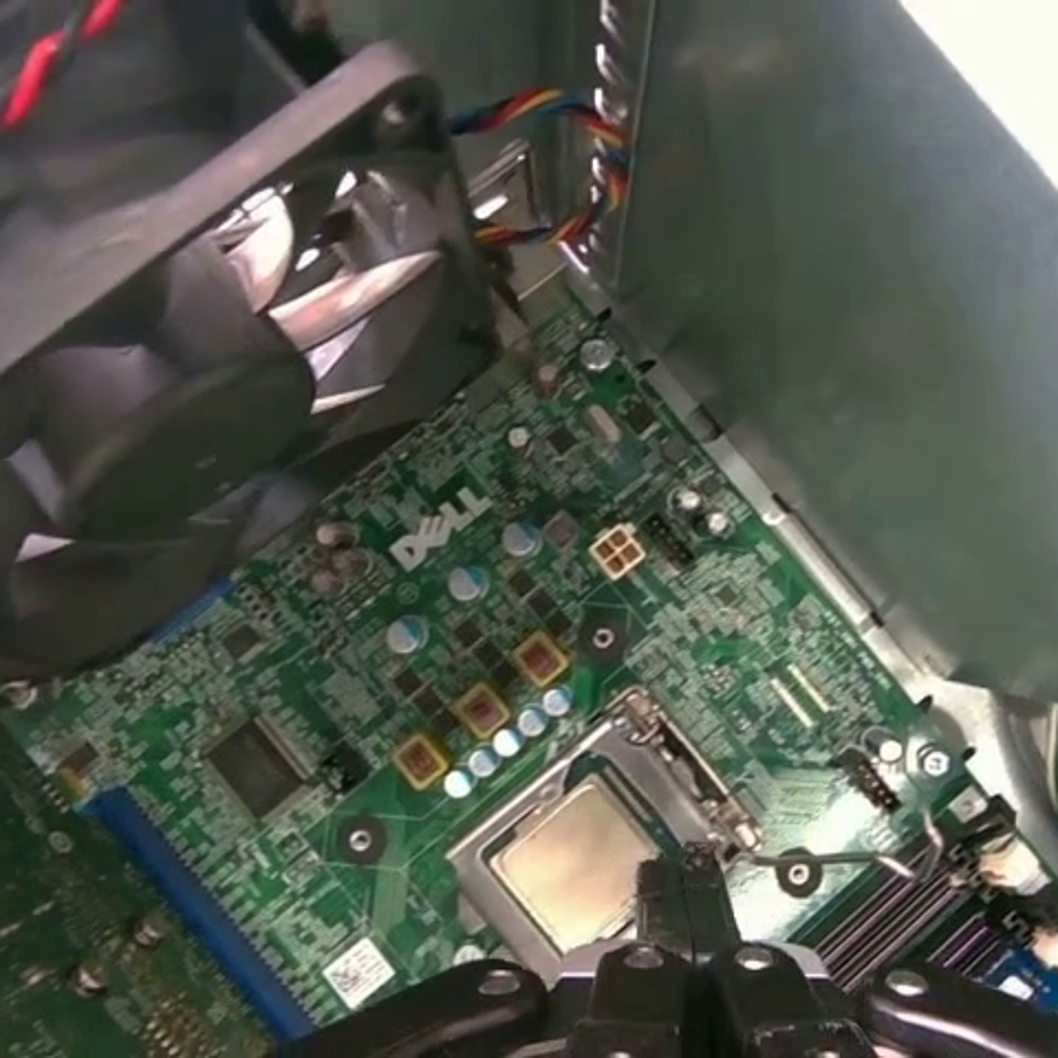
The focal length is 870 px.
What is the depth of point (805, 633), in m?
0.222
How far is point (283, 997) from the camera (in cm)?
20.1
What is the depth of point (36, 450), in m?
0.101
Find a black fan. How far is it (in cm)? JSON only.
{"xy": [190, 329], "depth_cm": 10.5}
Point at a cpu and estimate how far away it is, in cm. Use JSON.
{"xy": [569, 865], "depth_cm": 20.7}
